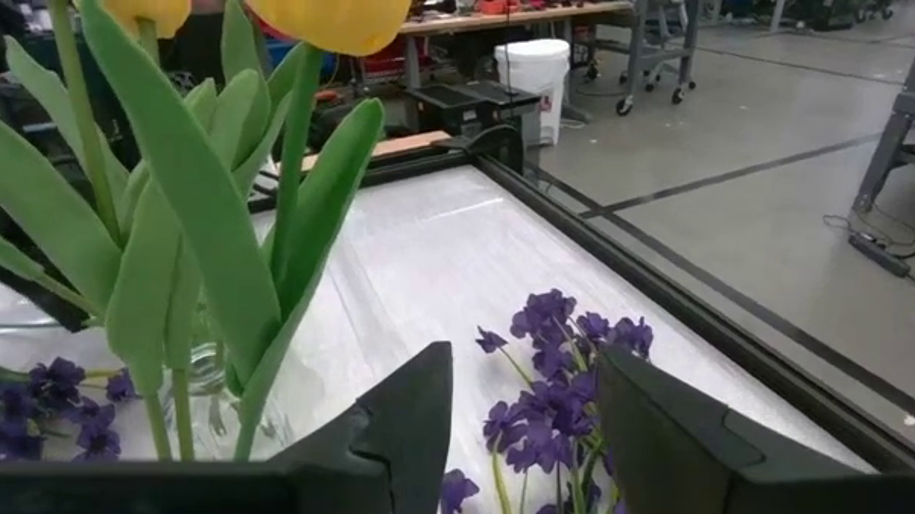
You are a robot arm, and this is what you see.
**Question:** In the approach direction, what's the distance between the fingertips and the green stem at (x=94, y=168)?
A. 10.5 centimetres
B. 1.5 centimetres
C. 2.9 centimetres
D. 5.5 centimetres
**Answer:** D

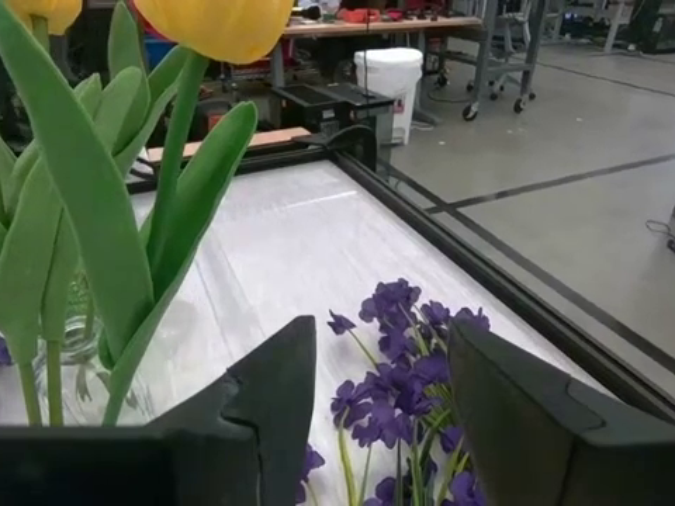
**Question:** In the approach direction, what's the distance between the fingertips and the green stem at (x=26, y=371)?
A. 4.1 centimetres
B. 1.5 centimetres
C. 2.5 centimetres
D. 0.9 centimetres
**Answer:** A

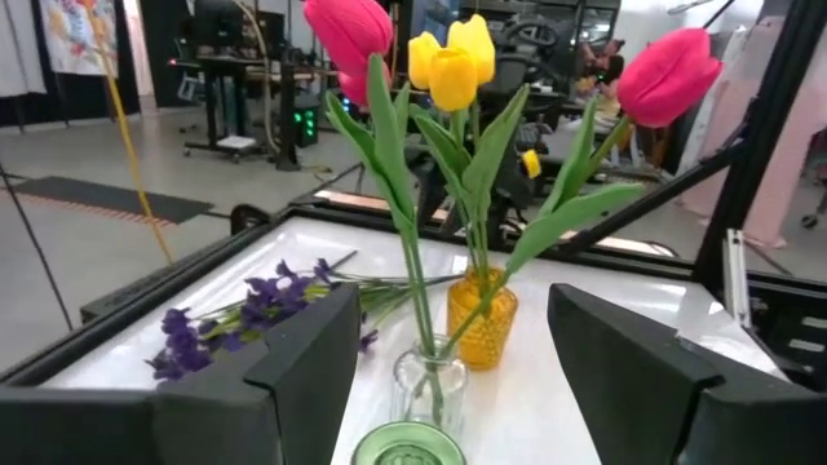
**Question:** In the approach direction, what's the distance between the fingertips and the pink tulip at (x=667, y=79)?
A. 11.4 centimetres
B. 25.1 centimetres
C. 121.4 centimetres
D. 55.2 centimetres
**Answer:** A

